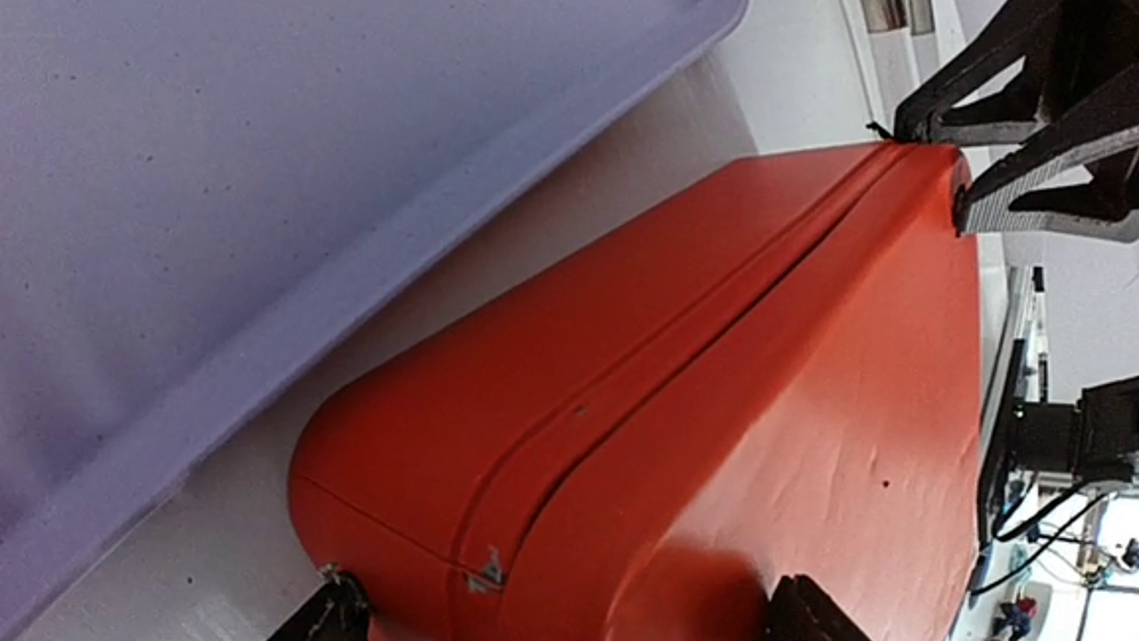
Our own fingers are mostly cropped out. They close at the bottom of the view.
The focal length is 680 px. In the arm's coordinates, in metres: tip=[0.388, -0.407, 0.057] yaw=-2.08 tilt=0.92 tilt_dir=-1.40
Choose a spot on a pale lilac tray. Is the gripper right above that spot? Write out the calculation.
Pale lilac tray: at (271, 48)
Going straight down, the gripper lands at: (564, 622)
Gap right in the image ≈ -0.032 m
Gap up in the image ≈ 0.092 m
Image right, in the arm's axes = (cos(yaw), sin(yaw)) = (cos(-2.08), sin(-2.08)) = (-0.487, -0.873)
Image up, in the arm's axes = (-sin(yaw), cos(yaw)) = (0.873, -0.487)
Move = gap right · image right + gap up · image up = -0.032 · (-0.487, -0.873) + 0.092 · (0.873, -0.487) = (0.096, -0.017) m
Target = tip + move = (0.388, -0.407) + (0.096, -0.017) = (0.484, -0.424) m
Length of the move = √(0.096² + (-0.017)²) = 0.097 m
Lined up (within 0.02 m)? 0.097 ≥ 0.02, so no
